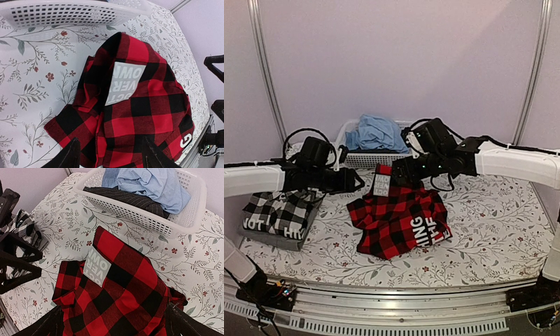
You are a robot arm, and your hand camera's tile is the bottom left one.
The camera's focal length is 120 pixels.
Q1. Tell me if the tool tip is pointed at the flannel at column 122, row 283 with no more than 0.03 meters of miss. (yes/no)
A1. no

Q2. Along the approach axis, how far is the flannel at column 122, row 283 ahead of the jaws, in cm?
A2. 8.8

